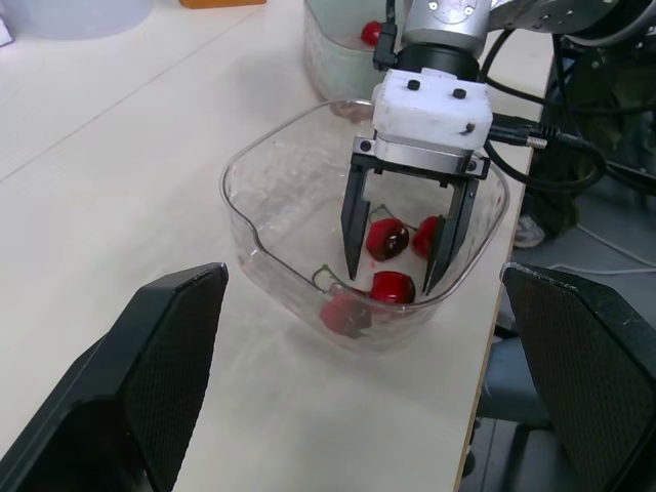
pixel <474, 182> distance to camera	22.4 cm
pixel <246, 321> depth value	26.0 cm
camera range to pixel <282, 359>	24.7 cm
